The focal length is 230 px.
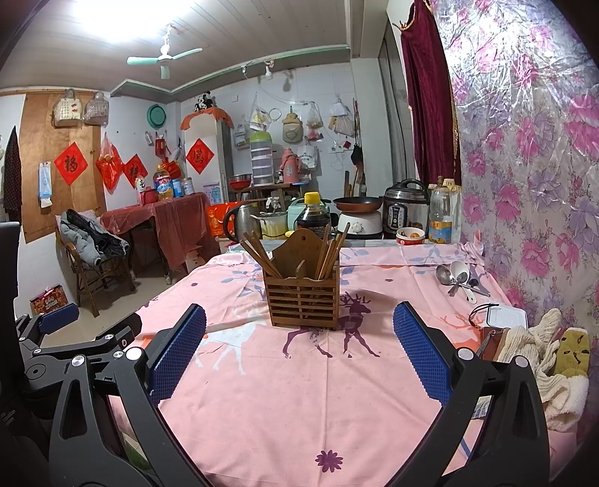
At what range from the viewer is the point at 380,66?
1.925m

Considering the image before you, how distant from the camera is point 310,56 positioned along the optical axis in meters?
1.987

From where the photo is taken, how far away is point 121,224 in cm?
161.9

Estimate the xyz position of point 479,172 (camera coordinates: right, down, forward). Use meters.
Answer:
(0.580, -0.218, 0.557)

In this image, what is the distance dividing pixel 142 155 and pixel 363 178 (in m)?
2.800

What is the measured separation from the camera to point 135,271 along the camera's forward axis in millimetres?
2100

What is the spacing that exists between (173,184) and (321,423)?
7.218 feet

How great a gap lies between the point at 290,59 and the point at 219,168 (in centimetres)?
153.7

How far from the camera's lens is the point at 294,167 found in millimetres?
2327

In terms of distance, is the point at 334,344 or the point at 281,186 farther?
the point at 281,186

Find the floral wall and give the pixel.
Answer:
(532, 168)

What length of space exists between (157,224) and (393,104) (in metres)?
2.599

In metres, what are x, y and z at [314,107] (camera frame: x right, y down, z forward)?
(0.174, -1.565, 2.408)

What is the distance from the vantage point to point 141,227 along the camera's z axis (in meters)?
1.694

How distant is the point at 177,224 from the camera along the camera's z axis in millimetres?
1875

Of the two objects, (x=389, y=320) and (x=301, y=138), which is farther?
(x=301, y=138)

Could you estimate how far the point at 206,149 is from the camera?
2.458 m

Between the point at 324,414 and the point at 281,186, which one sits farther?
the point at 281,186
